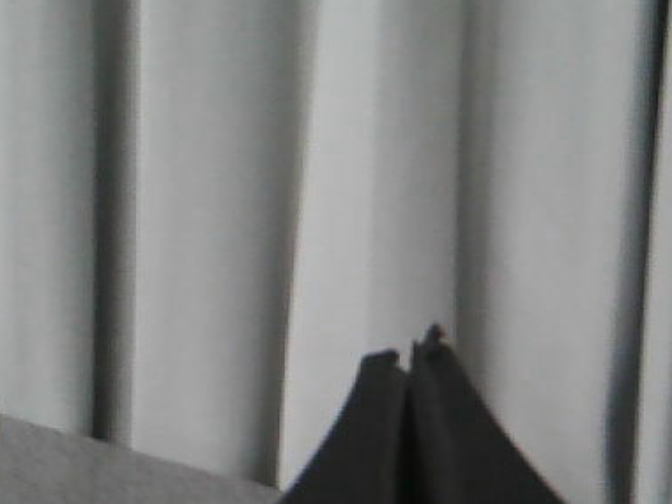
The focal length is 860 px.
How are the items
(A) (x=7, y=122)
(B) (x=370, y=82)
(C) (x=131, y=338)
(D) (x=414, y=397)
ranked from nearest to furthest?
(D) (x=414, y=397), (B) (x=370, y=82), (A) (x=7, y=122), (C) (x=131, y=338)

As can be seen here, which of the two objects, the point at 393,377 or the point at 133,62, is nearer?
the point at 393,377

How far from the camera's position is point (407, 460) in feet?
0.297

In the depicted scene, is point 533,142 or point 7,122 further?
point 7,122

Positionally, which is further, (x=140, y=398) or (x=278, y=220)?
(x=140, y=398)

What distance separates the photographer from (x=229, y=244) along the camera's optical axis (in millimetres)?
612

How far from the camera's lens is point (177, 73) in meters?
0.578

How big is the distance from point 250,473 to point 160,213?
0.203 m

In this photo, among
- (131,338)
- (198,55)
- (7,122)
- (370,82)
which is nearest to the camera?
(370,82)

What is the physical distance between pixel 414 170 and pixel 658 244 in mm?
150

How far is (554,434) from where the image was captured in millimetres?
572

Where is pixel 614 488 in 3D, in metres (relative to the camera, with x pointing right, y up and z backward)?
(0.180, -0.152, -0.563)

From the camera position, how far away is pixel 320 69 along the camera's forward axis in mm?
540

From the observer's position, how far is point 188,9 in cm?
56.4

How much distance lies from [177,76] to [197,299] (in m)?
0.157

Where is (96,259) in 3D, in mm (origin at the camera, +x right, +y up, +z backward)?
(-177, -4, -669)

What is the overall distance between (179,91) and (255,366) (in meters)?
0.203

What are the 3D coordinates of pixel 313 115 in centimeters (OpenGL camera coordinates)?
(-1.4, 8.7, -55.4)

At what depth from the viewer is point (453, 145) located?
1.757 ft

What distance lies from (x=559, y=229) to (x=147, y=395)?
0.327m

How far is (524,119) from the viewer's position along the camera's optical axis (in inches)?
20.74

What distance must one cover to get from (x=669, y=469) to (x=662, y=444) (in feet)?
0.060

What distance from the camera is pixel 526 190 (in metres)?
0.538
